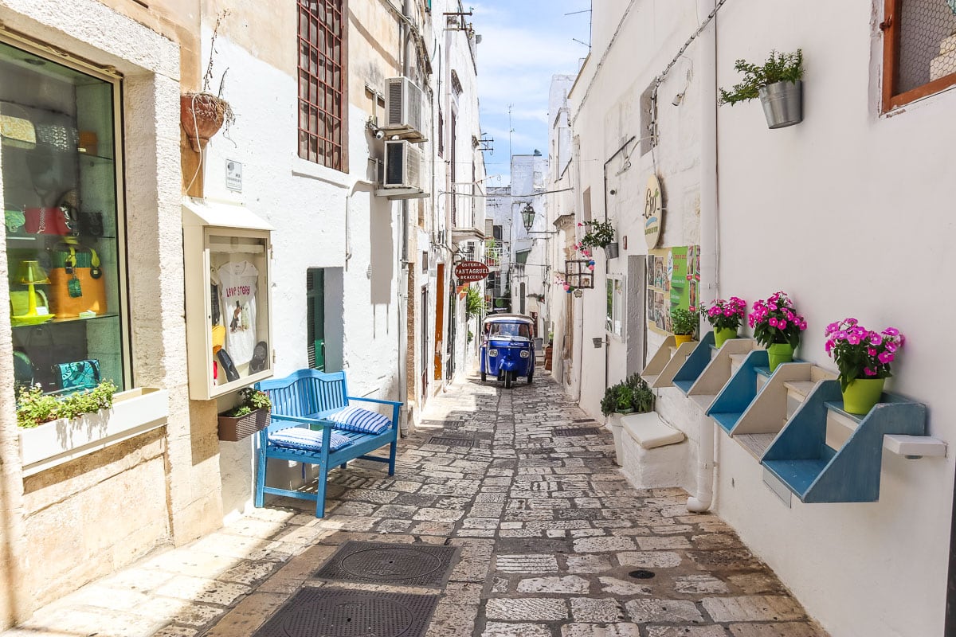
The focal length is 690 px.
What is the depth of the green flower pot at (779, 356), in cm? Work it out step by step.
Endpoints: (774, 343), (774, 371)
Actual span: about 17.1 cm
Apparent span = 371 - 343 = 28 px
Distance from the camera = focal length * actual span / apparent span = 690 * 17.1 / 28 = 421.4 cm
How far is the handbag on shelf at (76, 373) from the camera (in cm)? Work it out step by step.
Endpoints: (56, 379), (100, 372)
Actual span: about 26.3 cm
Apparent span = sqrt((100 - 56)^2 + (379 - 372)^2) = 45 px
Distance from the camera = focal length * actual span / apparent span = 690 * 26.3 / 45 = 403.3 cm
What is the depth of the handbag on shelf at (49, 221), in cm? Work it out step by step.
Endpoints: (25, 222), (76, 222)
Actual span: about 29.1 cm
Apparent span = 76 - 25 = 51 px
Distance from the camera = focal length * actual span / apparent span = 690 * 29.1 / 51 = 393.7 cm
